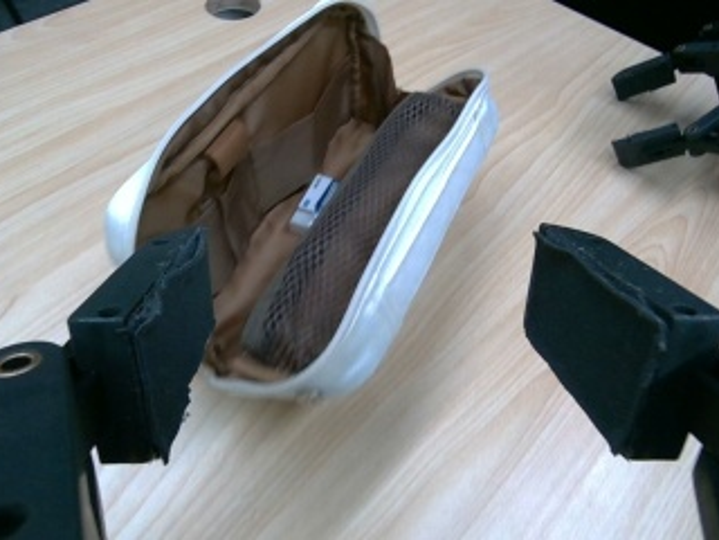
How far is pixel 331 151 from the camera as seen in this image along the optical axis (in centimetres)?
32.9

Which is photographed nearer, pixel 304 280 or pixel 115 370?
pixel 115 370

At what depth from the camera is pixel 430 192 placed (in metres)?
0.215

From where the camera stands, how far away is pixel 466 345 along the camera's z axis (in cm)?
26.9

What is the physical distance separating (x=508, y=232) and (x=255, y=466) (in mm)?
208

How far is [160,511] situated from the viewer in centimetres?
20.6

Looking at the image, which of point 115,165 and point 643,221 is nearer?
point 115,165

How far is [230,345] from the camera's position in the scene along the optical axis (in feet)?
0.675

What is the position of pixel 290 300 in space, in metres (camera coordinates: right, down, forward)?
(-0.029, 0.013, 0.203)

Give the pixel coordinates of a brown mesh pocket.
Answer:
[344, 226]

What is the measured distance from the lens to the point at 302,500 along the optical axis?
21.6 cm

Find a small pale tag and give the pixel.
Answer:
(315, 201)

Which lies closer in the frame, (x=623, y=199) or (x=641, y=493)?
(x=641, y=493)

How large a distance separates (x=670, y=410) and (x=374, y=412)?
0.177 metres

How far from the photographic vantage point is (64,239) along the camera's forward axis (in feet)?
0.915

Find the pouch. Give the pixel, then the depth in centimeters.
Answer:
(378,304), 18.4 centimeters

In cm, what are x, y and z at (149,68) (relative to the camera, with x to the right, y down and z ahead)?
(-16.7, -16.0, 37.7)

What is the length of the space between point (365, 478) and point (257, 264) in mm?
128

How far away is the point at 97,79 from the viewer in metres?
0.362

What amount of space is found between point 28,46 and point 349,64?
0.906 feet
